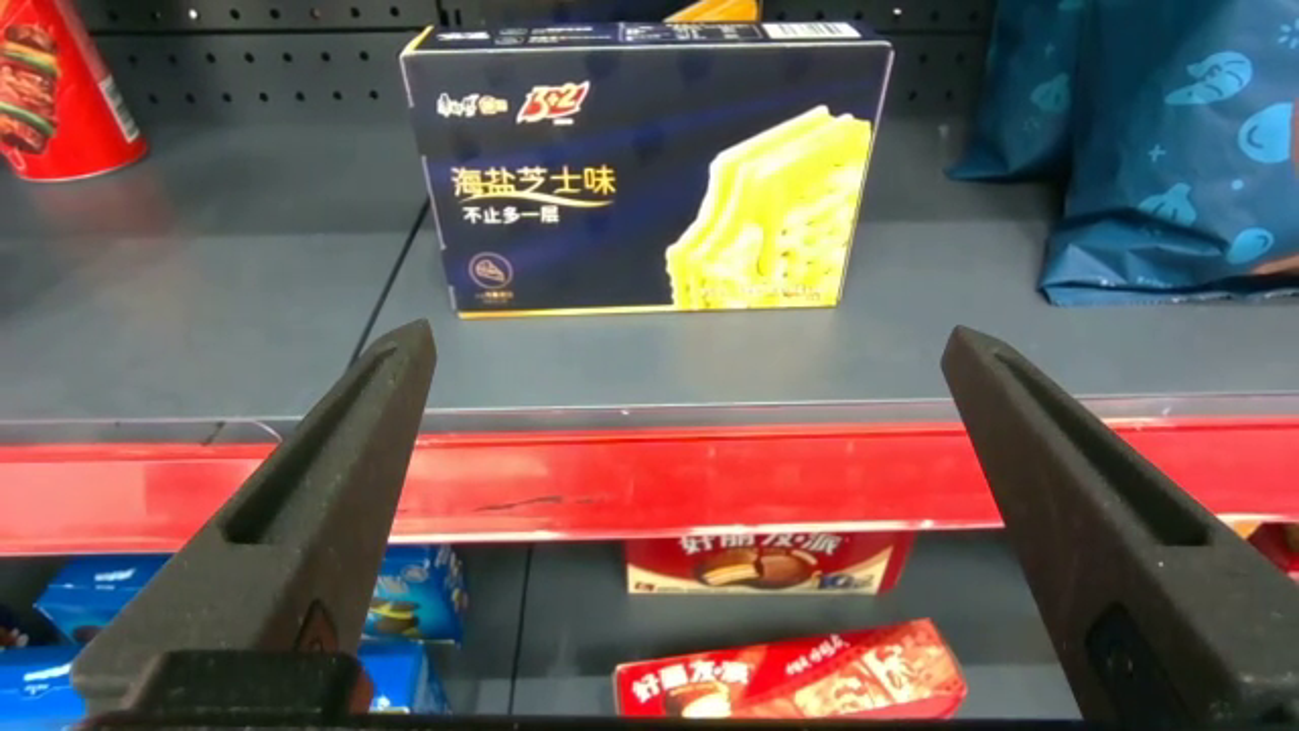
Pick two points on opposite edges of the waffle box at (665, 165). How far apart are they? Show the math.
Real span ≈ 20.4 cm
Opposite edges: (426, 173), (868, 160)
Span in the image = √((868 − 426)² + (173 − 160)²) = 442 px
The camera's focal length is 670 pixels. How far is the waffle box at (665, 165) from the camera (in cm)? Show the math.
Depth = focal length × real span / span in the image = 670 × 20.4 / 442 = 30.9 cm
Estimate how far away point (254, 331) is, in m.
0.320
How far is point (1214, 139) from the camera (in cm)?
31.4
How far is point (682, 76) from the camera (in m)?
0.282
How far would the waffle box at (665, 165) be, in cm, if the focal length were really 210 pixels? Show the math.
Depth = focal length × real span / span in the image = 210 × 20.4 / 442 = 9.7 cm
